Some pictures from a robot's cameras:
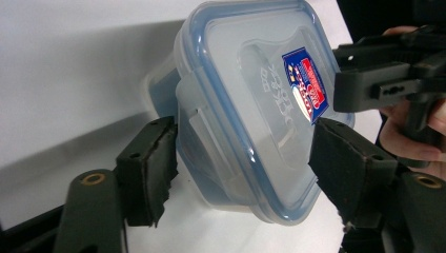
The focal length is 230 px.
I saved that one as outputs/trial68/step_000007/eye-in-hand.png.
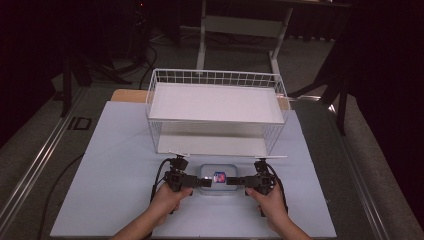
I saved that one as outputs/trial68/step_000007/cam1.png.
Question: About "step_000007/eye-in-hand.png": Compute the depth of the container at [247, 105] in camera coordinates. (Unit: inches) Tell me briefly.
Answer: It's 3.3 inches away.

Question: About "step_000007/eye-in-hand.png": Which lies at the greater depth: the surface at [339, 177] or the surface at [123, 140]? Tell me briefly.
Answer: I'd go with the surface at [123, 140].

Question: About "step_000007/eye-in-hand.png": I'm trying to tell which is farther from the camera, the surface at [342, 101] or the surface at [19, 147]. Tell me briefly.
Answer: The surface at [342, 101] is further.

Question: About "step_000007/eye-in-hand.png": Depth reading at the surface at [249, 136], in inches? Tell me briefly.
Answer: Around 3.2 inches.

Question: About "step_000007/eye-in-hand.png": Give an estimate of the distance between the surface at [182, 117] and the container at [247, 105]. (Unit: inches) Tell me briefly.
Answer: Around 0.9 inches.

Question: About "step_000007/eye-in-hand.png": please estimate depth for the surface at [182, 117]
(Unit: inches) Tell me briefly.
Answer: About 3.1 inches.

